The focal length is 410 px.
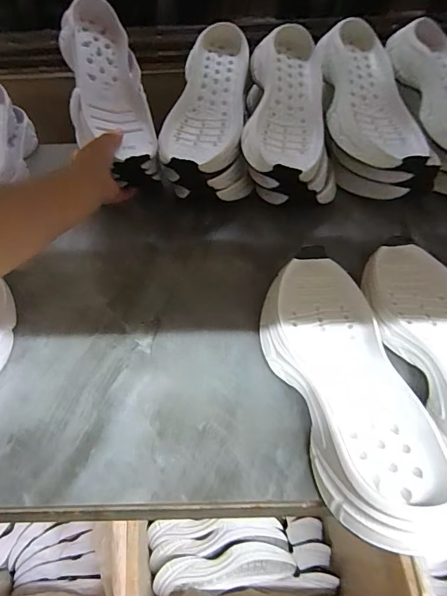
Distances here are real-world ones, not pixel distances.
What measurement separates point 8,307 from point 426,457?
0.41 metres

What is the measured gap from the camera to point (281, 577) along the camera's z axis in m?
0.86

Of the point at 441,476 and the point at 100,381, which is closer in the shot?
the point at 441,476

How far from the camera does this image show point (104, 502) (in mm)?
310

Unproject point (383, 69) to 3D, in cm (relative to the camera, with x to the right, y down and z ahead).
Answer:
(22.3, -33.7, 69.8)

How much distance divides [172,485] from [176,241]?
334 millimetres

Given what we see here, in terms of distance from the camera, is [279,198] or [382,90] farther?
[382,90]

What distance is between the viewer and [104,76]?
1.919ft

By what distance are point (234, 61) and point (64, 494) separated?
2.125 feet

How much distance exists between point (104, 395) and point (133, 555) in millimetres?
423

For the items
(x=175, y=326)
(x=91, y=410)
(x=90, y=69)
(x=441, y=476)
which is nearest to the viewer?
(x=441, y=476)

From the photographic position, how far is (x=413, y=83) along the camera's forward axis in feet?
2.29

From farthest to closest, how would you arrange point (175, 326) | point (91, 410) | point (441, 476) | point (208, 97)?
point (208, 97) > point (175, 326) > point (91, 410) > point (441, 476)

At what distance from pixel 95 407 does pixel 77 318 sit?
4.84 inches

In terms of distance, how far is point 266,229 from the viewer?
1.959ft

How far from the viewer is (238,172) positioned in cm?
61.5

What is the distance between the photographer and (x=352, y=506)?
314 millimetres

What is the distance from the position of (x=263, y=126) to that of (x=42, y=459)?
519 mm

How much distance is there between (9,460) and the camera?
32.2 centimetres

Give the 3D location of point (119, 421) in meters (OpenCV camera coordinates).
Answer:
(-0.101, 0.117, 0.363)

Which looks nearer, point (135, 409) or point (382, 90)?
point (135, 409)

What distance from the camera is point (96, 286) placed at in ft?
1.60

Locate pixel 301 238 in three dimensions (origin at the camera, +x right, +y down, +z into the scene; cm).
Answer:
(9.3, -7.6, 58.9)
